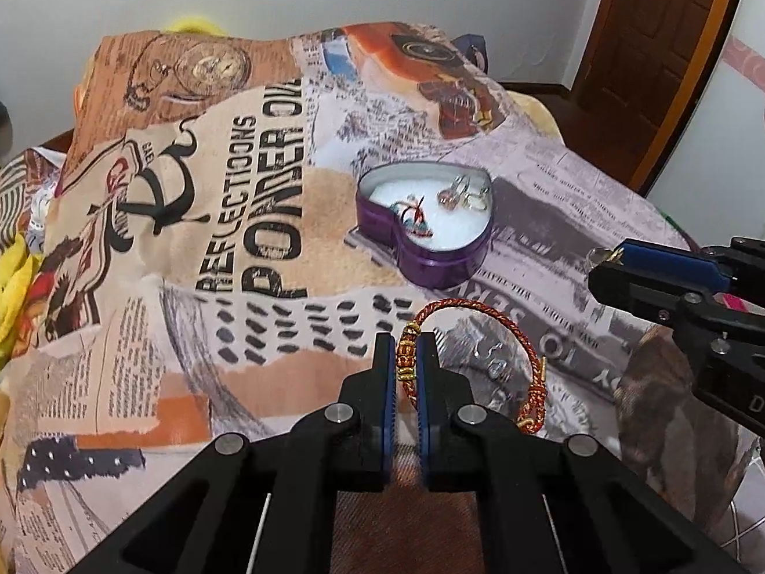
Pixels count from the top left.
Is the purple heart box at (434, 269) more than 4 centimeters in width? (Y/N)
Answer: Y.
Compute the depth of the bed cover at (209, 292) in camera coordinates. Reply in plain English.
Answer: From where the picture was taken, the bed cover at (209, 292) is about 18.2 centimeters away.
